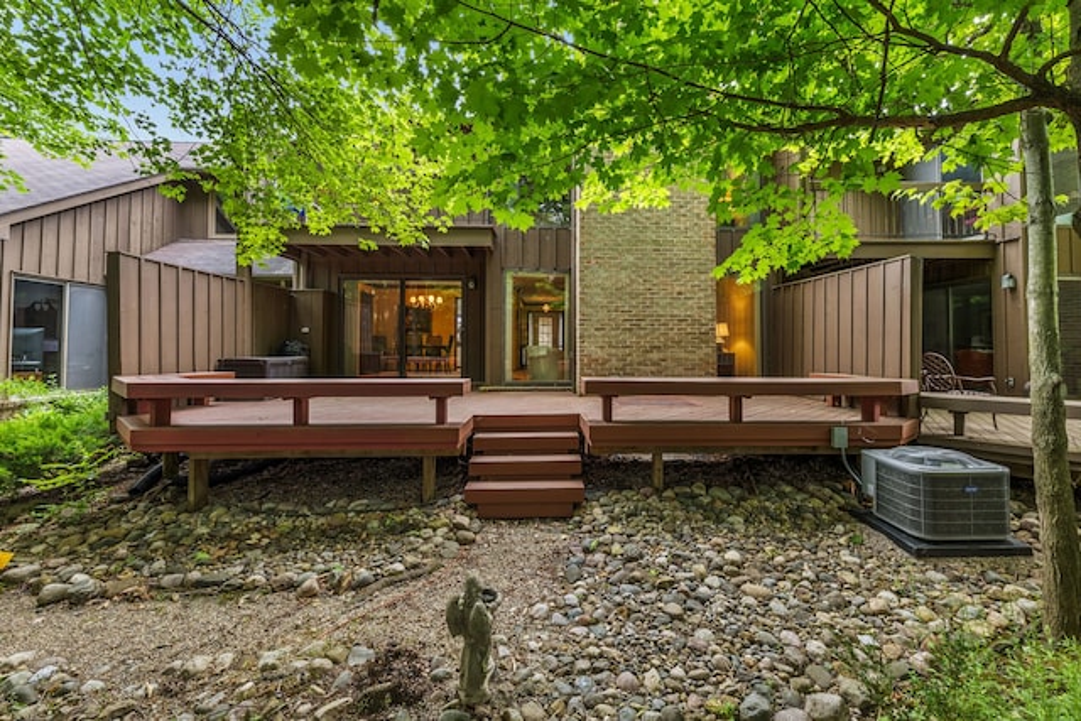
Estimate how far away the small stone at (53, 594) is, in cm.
310.2
